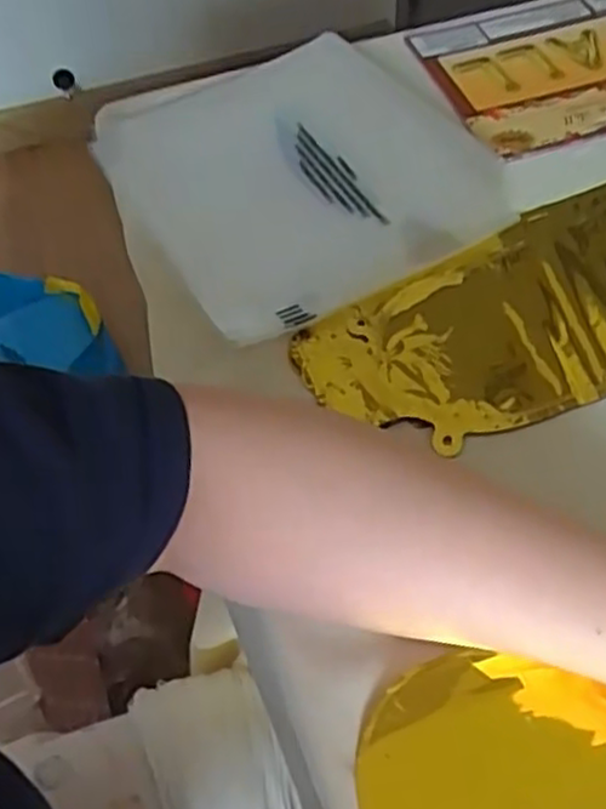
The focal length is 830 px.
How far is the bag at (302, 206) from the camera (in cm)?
55.9
